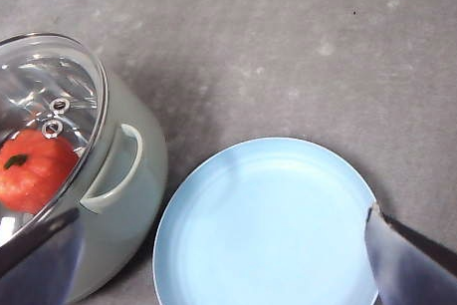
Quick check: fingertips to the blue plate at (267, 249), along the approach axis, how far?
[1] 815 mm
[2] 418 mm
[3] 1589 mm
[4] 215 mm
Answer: [4]
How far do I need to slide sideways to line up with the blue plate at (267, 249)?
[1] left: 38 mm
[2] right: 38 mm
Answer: [2]
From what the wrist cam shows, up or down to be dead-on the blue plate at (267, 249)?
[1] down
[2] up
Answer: [1]
